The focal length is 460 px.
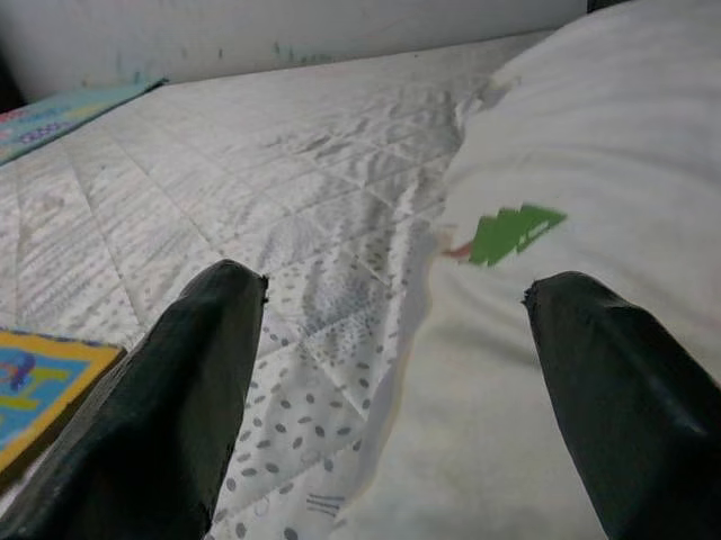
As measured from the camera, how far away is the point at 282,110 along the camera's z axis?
957 mm

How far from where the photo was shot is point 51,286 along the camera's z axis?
0.490 m

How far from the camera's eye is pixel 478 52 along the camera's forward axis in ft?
3.610

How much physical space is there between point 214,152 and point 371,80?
44.4 centimetres

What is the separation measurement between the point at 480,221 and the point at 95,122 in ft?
4.180

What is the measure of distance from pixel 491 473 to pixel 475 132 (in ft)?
0.793

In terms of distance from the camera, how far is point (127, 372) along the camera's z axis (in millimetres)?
62

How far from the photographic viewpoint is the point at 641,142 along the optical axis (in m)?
0.185

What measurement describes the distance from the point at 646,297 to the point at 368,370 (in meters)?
0.215

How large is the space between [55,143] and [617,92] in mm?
1198

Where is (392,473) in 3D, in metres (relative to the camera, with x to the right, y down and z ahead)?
(0.011, 0.079, 0.173)

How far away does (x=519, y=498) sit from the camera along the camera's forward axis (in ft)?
0.438

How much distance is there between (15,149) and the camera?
1062mm

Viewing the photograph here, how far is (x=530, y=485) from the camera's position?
0.437ft

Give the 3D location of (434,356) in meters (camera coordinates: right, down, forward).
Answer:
(0.028, 0.036, 0.181)

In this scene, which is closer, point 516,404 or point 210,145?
point 516,404

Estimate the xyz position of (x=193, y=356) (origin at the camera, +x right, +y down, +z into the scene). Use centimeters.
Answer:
(-2.4, 1.3, 6.5)

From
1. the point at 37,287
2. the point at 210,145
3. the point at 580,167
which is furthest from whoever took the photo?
the point at 210,145

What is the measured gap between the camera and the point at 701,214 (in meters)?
0.148

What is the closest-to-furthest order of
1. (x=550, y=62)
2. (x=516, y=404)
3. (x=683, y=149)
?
(x=516, y=404) < (x=683, y=149) < (x=550, y=62)

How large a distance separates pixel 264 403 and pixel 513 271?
20.6cm

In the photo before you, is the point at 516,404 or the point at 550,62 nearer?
the point at 516,404

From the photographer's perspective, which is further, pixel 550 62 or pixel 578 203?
pixel 550 62
